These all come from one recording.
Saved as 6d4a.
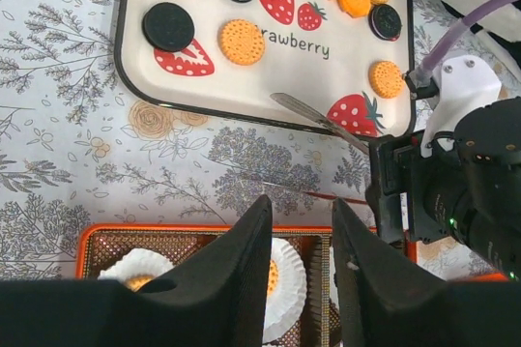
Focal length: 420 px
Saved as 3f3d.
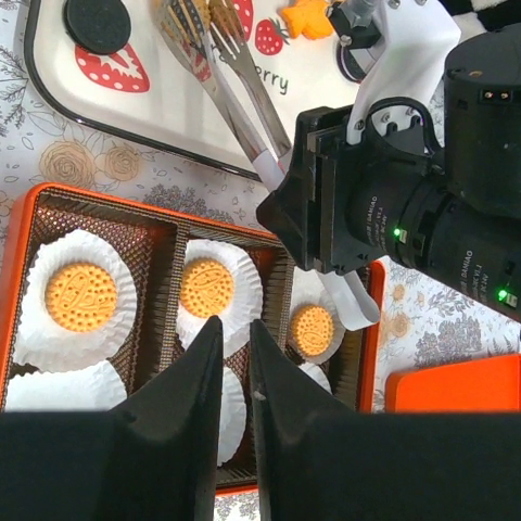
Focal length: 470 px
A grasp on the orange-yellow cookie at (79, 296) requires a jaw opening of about five centimetres.
